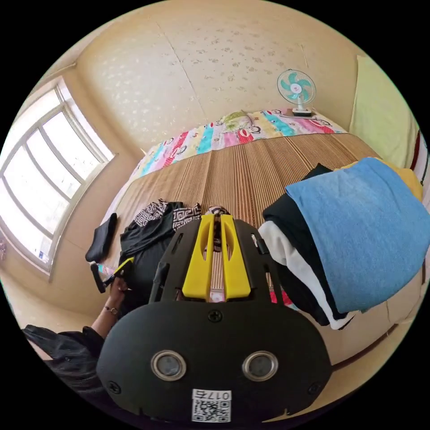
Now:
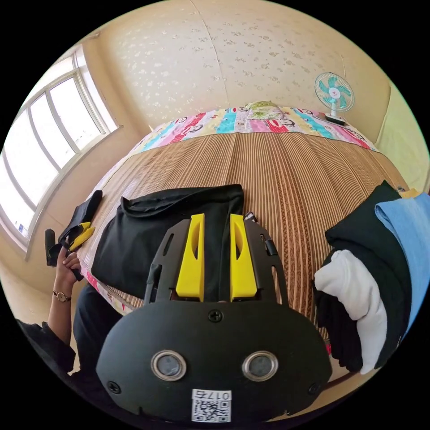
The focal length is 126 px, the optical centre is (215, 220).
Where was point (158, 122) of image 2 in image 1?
[149, 146]
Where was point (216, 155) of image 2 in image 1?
[197, 175]
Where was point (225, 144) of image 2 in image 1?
[204, 164]
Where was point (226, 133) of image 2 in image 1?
[204, 153]
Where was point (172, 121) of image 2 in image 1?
[161, 143]
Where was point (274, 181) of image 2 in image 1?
[235, 188]
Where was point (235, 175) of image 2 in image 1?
[210, 189]
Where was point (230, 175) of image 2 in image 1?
[206, 189]
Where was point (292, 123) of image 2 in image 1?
[258, 130]
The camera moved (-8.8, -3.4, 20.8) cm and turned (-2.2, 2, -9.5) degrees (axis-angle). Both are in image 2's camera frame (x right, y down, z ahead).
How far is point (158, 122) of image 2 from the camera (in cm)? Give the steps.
In image 1: (149, 146)
Lens distortion: too large to triangulate
Depth: about 133.1 cm
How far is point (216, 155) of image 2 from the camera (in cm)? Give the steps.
In image 1: (197, 175)
Lens distortion: too large to triangulate
Depth: about 51.4 cm
